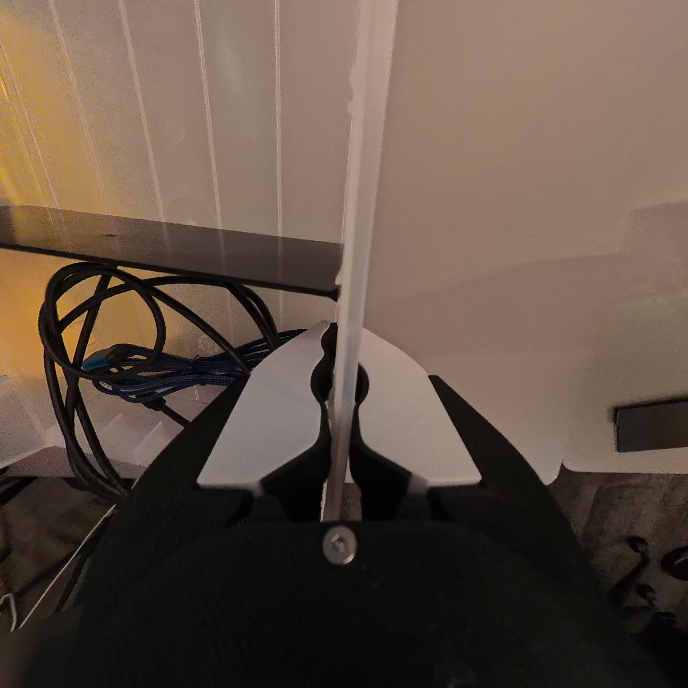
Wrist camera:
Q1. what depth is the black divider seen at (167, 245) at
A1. It's 4 in away.

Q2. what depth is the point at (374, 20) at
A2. It's 8 in away.

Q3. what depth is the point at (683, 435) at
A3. It's 14 in away.

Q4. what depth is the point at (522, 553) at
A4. It's 2 in away.

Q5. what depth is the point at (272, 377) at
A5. It's 4 in away.

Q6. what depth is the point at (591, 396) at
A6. It's 14 in away.

